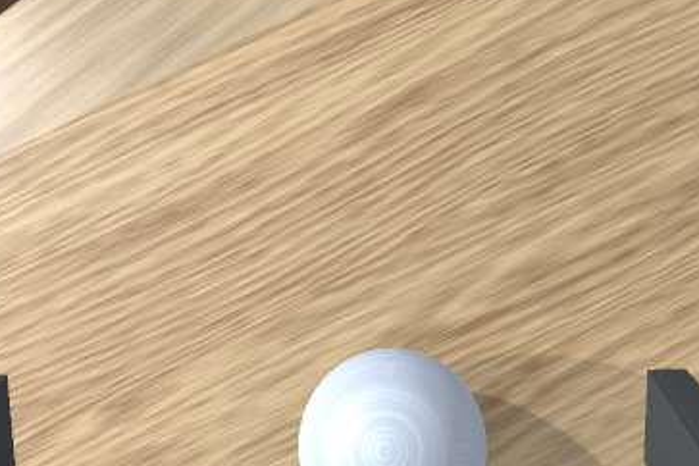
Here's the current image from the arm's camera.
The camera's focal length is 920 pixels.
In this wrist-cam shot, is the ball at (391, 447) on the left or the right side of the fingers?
right

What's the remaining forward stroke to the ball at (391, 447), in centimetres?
3.4 centimetres

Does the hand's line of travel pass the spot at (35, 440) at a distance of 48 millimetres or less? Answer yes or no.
no

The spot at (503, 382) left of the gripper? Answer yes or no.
no

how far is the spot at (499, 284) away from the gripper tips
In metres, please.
0.096 metres

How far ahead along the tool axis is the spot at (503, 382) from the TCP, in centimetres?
7.7 centimetres

